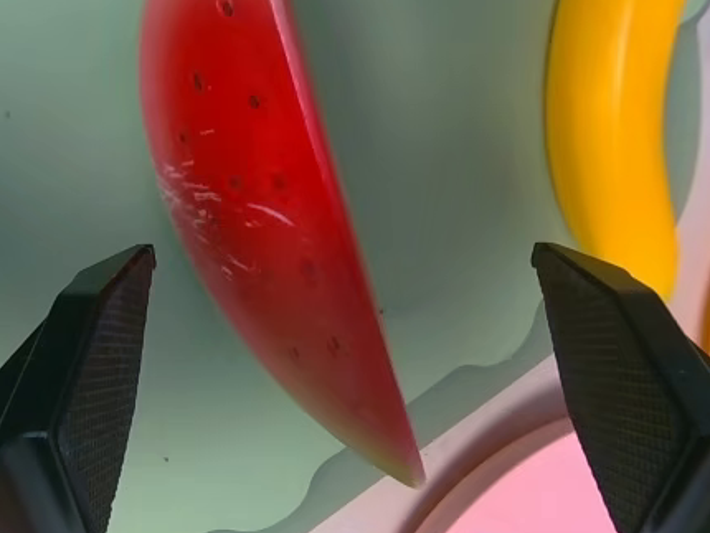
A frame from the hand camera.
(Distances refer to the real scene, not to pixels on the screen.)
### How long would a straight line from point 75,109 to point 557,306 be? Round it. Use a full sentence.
As the crow flies, point 75,109 to point 557,306 is 5 in.

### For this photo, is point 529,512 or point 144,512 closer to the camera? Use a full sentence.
From the camera's viewpoint, the closer of point 529,512 and point 144,512 is point 144,512.

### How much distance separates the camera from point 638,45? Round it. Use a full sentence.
The camera sees point 638,45 at a depth of 8 in.

